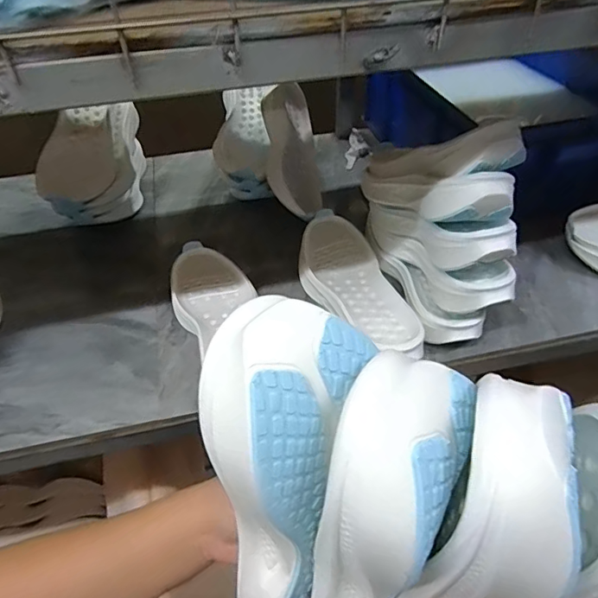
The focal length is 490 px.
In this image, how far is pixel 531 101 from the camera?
956 mm

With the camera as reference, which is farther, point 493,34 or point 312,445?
point 493,34

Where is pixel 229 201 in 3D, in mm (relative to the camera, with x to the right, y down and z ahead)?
(-123, -172, 864)

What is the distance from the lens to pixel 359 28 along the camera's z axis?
1.031 feet

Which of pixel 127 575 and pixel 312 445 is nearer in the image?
pixel 312 445

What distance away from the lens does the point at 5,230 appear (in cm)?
83.9

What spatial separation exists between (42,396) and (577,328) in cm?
67.0

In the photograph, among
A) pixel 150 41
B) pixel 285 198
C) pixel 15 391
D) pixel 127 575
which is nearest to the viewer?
pixel 150 41

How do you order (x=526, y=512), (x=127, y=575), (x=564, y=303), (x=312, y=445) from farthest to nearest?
(x=564, y=303) > (x=127, y=575) > (x=312, y=445) > (x=526, y=512)

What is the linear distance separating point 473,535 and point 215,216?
0.723 metres

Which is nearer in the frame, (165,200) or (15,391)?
(15,391)

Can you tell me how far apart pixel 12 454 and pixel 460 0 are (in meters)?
0.598

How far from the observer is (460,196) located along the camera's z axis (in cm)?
49.6

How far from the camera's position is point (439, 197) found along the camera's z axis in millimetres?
516

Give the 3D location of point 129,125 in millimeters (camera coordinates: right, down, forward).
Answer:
(-297, -303, 853)

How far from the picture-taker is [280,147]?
80.4 centimetres

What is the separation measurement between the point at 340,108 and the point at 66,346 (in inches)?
27.29

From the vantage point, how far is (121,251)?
0.806 m

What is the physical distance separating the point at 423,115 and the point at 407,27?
0.638m

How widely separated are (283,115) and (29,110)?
21.70 inches

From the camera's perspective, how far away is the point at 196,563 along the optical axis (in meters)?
0.340

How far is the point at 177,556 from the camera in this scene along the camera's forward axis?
0.336 meters

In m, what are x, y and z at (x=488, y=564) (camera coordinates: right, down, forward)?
(0.075, 0.105, 0.193)
